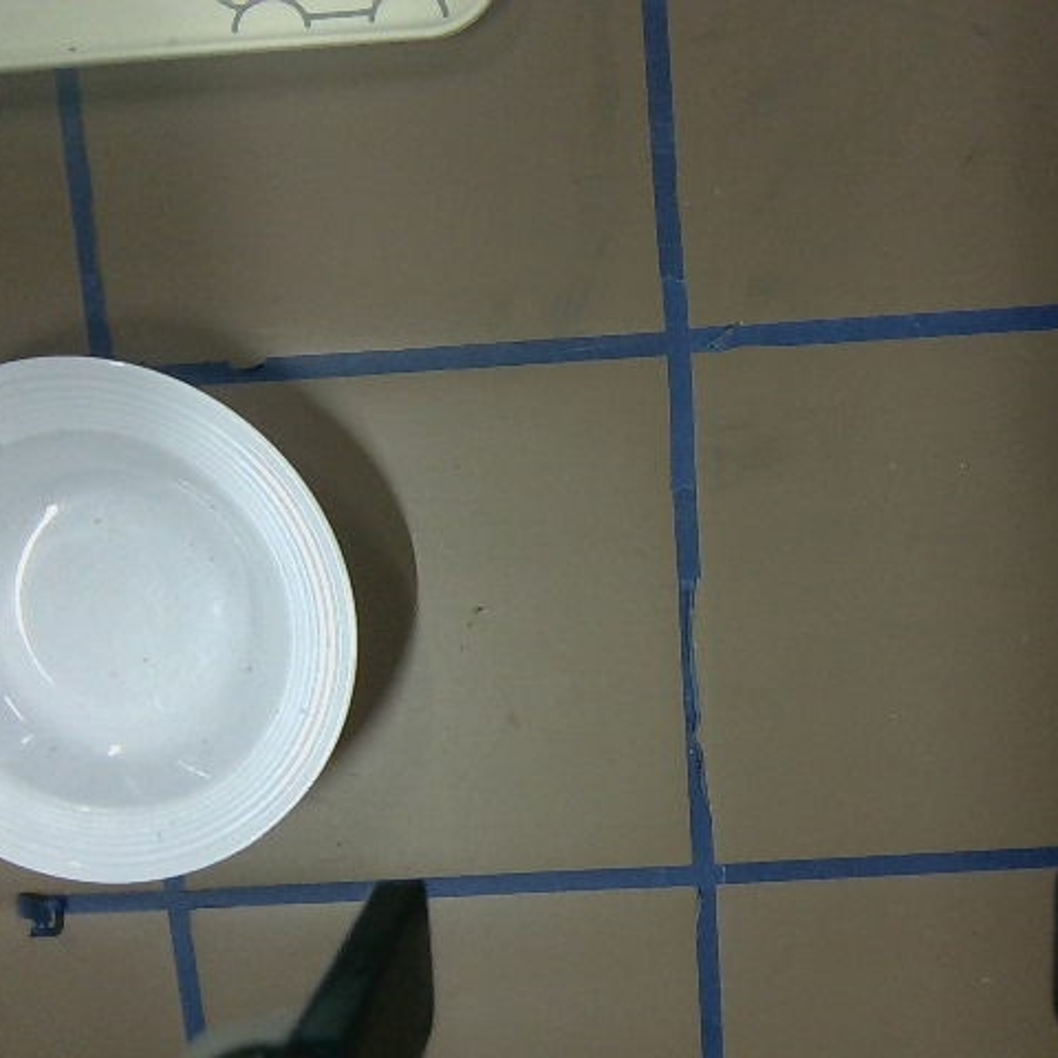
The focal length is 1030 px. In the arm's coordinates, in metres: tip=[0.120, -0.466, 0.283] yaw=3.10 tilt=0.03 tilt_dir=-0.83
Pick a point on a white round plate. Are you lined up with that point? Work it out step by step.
White round plate: pixel (126, 618)
Going straight down, the gripper lands at: (703, 601)
Offset right in the image ≈ -0.254 m
Offset up in the image ≈ -0.003 m
Image right, in the arm's axes = (cos(yaw), sin(yaw)) = (cos(3.10), sin(3.10)) = (-0.999, 0.042)
Image up, in the arm's axes = (-sin(yaw), cos(yaw)) = (-0.042, -0.999)
Move = offset right · image right + offset up · image up = -0.254 · (-0.999, 0.042) + (-0.003) · (-0.042, -0.999) = (0.254, -0.008) m
Target = tip + move = (0.120, -0.466) + (0.254, -0.008) = (0.374, -0.474) m
Length of the move = √(0.254² + (-0.008)²) = 0.254 m
Lined up (within 0.02 m)? 0.254 ≥ 0.02, so no
